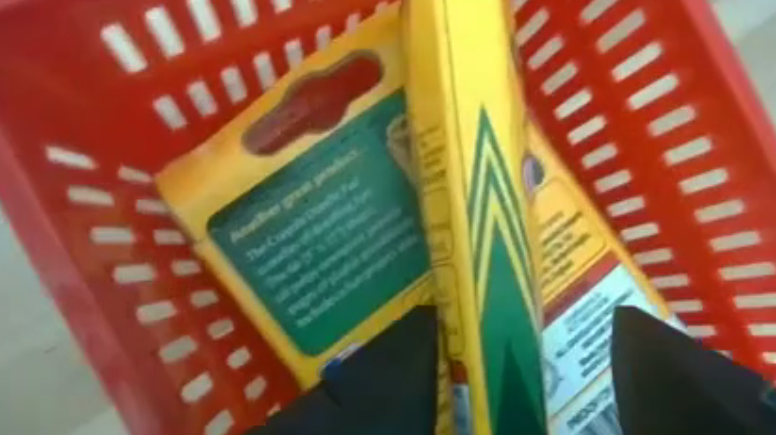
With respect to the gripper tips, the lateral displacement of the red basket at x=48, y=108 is 7.5 cm to the left.
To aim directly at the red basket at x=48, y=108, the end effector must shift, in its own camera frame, up.
